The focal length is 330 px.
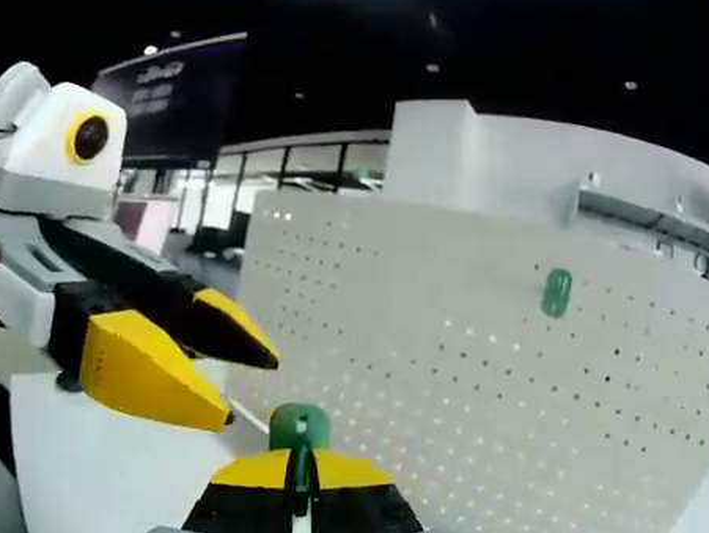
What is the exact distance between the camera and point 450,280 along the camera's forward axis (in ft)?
1.098

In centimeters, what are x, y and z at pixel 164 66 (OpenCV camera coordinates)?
(-45.6, -53.2, 64.0)

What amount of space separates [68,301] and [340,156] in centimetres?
423.4

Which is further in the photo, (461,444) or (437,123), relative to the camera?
(437,123)

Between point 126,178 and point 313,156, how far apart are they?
2.422 metres

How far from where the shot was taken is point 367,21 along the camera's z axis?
6.852ft

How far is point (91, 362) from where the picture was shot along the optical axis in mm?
70

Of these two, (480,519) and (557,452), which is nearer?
(557,452)

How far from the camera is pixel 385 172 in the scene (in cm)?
298.6

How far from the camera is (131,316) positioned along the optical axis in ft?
0.289

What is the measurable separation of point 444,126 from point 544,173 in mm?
959

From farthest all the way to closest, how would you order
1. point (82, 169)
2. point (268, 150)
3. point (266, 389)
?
point (268, 150)
point (266, 389)
point (82, 169)

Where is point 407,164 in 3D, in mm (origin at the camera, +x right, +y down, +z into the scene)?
(497, -915, 2880)

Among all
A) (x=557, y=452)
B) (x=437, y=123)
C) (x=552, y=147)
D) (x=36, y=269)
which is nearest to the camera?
(x=36, y=269)

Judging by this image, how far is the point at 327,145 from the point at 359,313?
13.605ft

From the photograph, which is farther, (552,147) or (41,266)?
(552,147)

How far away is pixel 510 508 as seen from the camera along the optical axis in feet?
0.851

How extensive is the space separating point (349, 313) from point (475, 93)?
298.4 cm

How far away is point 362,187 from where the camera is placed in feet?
12.696

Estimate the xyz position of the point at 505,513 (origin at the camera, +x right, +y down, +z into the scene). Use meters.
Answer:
(0.178, 0.256, 0.261)

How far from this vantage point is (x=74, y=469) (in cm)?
22.8

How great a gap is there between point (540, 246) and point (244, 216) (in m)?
2.871

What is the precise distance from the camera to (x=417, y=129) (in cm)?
284.0
